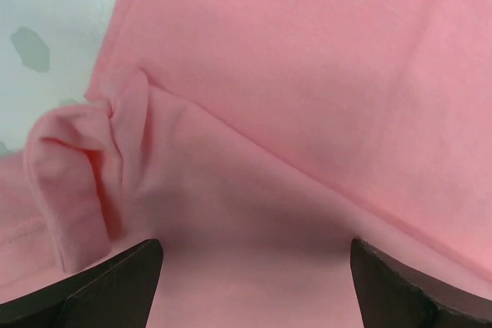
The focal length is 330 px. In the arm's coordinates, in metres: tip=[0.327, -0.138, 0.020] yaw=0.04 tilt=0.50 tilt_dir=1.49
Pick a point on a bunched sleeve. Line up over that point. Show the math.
Bunched sleeve: at (75, 174)
Spot straight below the gripper: (253, 236)
Offset right in the image ≈ -0.075 m
Offset up in the image ≈ 0.034 m
Image right, in the arm's axes = (cos(yaw), sin(yaw)) = (cos(0.04), sin(0.04)) = (0.999, 0.040)
Image up, in the arm's axes = (-sin(yaw), cos(yaw)) = (-0.040, 0.999)
Move = offset right · image right + offset up · image up = -0.075 · (0.999, 0.040) + 0.034 · (-0.040, 0.999) = (-0.076, 0.031) m
Goal = tip + move = (0.327, -0.138) + (-0.076, 0.031) = (0.251, -0.107) m
Distance to move = √((-0.076)² + 0.031²) = 0.082 m
Lined up before moving (within 0.02 m)? 0.082 ≥ 0.02, so no
